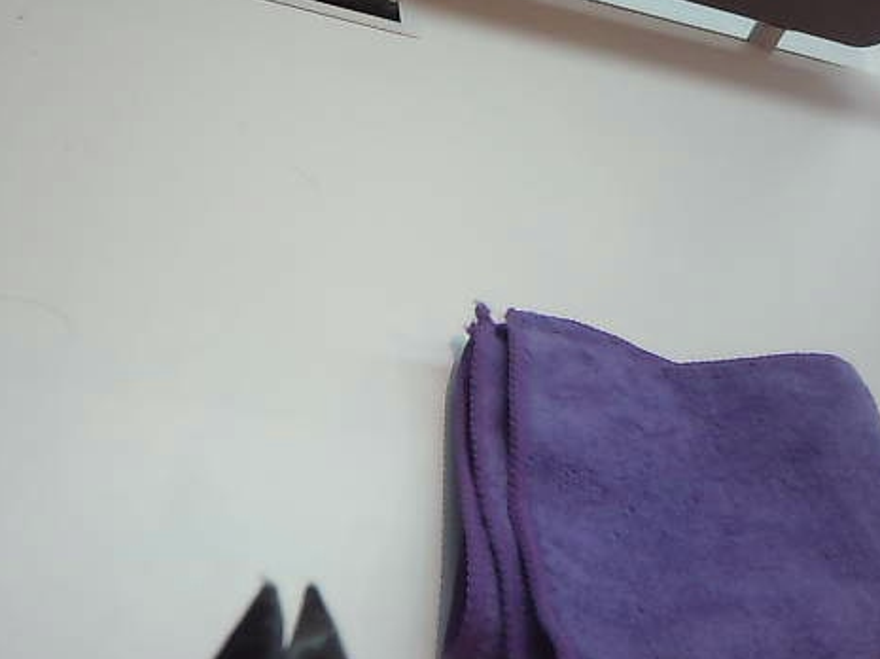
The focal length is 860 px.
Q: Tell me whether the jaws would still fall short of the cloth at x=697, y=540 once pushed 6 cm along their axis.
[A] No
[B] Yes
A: B
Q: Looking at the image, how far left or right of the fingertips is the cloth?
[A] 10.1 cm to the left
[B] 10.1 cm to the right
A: B
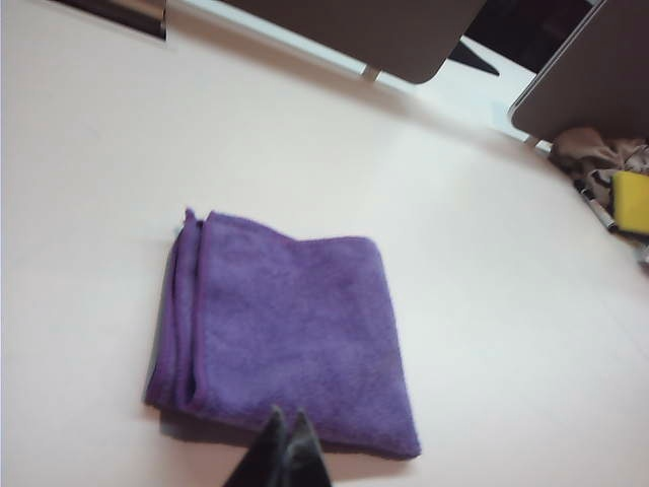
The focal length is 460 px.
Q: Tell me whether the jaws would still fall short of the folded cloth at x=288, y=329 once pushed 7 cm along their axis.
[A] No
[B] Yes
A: B
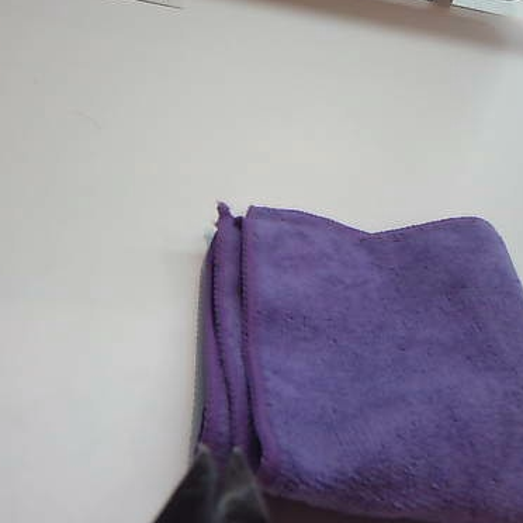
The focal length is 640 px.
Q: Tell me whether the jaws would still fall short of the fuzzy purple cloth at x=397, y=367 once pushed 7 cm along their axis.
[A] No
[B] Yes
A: B
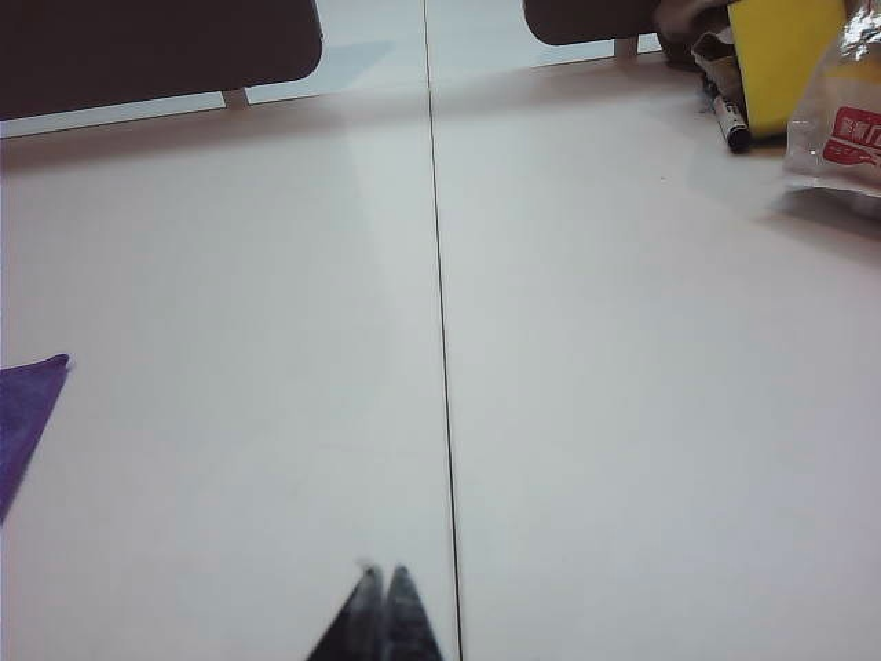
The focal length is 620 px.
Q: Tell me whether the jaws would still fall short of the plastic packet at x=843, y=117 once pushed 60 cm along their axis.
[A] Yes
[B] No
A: B
